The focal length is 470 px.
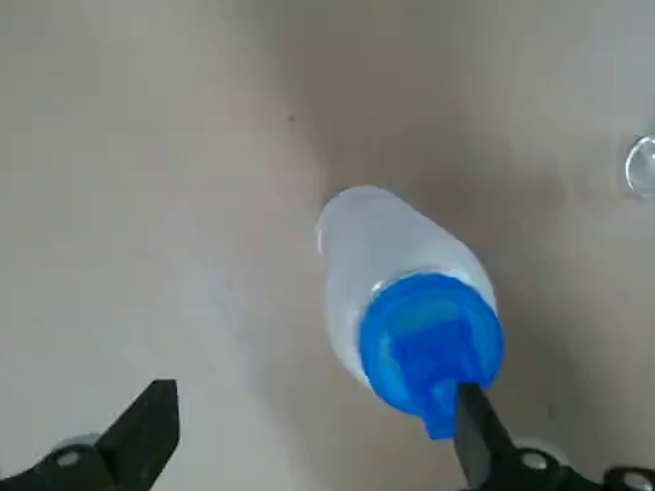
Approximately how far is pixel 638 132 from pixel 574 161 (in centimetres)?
6.7

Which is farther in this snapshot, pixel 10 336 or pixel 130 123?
pixel 10 336

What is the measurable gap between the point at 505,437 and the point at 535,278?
383 mm

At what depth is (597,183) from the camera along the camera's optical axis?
0.438 m

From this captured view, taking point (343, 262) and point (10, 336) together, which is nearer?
point (343, 262)

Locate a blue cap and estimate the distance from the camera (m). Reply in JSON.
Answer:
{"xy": [431, 342], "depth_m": 0.175}

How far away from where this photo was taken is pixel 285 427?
1.548 ft

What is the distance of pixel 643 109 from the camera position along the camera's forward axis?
0.424m

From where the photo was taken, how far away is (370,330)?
0.188 m

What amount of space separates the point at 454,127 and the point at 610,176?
16.2 cm

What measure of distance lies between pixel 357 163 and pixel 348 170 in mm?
10

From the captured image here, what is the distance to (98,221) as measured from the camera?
42.4cm

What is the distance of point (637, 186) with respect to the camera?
0.439 meters

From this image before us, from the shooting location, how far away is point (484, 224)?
0.442 meters

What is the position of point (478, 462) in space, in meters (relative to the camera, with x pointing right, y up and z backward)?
(0.036, -0.052, -0.112)

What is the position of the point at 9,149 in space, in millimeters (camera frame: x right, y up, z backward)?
(-272, 82, -408)

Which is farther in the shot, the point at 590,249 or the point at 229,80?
the point at 590,249

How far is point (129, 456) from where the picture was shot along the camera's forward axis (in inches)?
4.45
